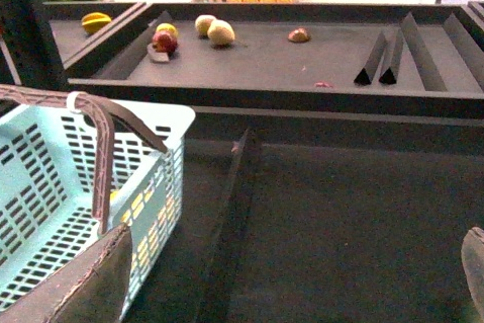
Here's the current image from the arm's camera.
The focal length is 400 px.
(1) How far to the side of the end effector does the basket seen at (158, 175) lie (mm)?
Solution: 144 left
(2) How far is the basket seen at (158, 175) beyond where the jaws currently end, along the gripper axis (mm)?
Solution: 350
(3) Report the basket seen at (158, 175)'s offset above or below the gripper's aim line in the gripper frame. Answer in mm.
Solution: 215 down
